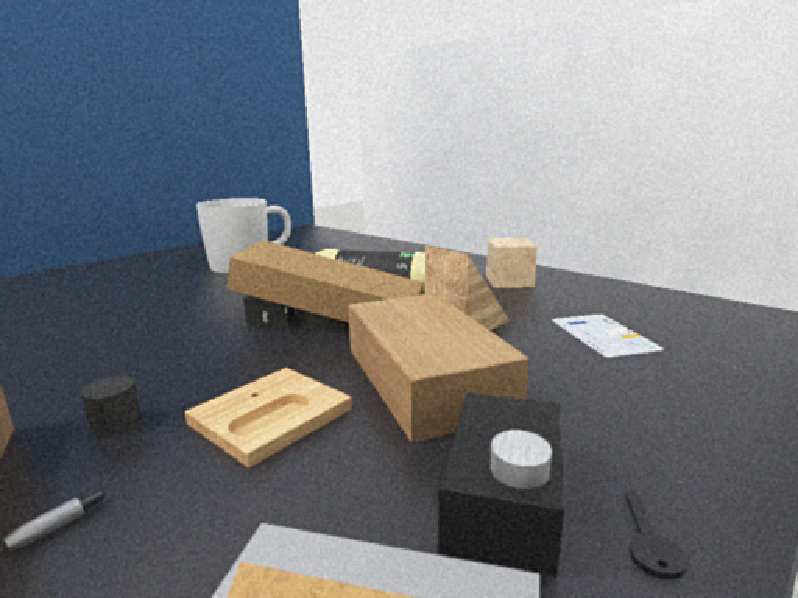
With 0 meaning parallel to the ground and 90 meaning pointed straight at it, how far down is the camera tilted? 19 degrees
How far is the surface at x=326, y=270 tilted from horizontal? 14 degrees
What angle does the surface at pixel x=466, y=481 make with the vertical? 90 degrees
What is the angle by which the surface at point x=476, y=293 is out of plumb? 0 degrees
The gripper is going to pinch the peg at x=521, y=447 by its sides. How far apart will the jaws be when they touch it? 25 mm
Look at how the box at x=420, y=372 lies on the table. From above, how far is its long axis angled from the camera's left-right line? 70 degrees
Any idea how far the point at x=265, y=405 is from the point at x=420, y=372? 106 mm
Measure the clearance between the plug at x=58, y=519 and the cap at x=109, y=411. 60 mm
